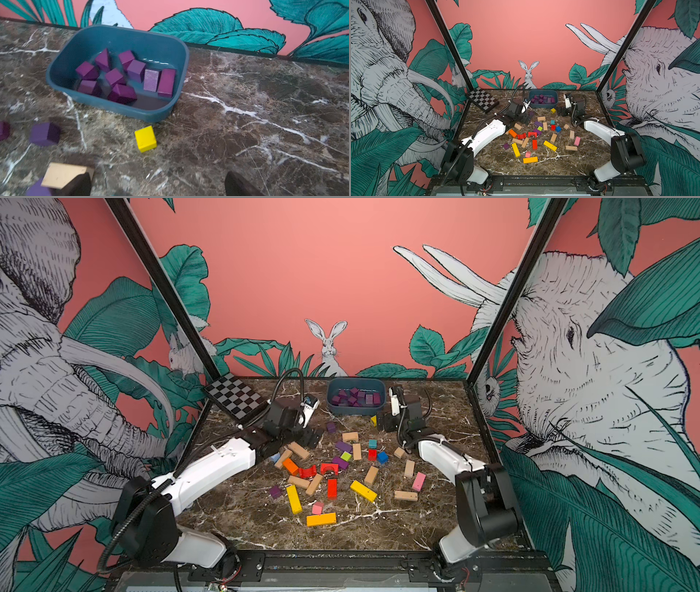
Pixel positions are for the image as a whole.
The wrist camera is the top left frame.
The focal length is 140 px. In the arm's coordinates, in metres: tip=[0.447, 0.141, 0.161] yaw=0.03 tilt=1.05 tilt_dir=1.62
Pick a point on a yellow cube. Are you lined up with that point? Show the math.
Yellow cube: pixel (145, 138)
Going straight down, the gripper lands at: (160, 193)
Offset right in the image ≈ -0.021 m
Offset up in the image ≈ 0.069 m
Image right, in the arm's axes = (cos(yaw), sin(yaw)) = (cos(0.03), sin(0.03)) = (1.000, 0.030)
Image up, in the arm's axes = (-sin(yaw), cos(yaw)) = (-0.030, 1.000)
Move = offset right · image right + offset up · image up = -0.021 · (1.000, 0.030) + 0.069 · (-0.030, 1.000) = (-0.023, 0.068) m
New position = tip + move = (0.447, 0.141) + (-0.023, 0.068) = (0.424, 0.209) m
Distance to move = √((-0.023)² + 0.068²) = 0.072 m
Lined up (within 0.02 m)? 0.072 ≥ 0.02, so no
